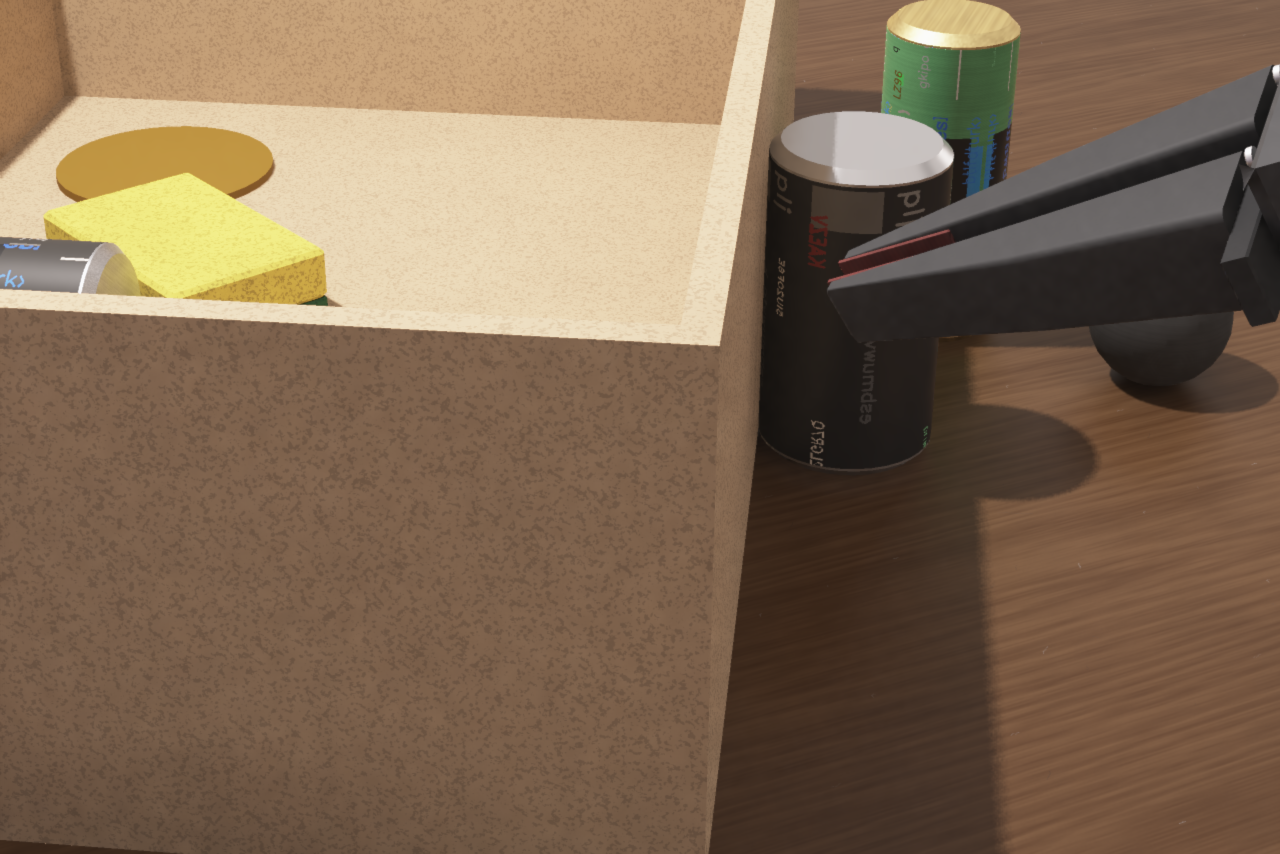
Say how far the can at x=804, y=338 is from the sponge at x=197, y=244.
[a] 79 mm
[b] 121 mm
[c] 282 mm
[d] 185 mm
c
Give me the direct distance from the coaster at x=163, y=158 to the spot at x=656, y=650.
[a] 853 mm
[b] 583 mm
b
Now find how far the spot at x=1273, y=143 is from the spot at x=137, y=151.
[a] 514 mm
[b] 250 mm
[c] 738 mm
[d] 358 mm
c
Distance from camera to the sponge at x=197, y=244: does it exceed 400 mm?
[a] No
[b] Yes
b
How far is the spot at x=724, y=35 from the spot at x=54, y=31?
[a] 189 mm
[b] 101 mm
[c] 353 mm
c
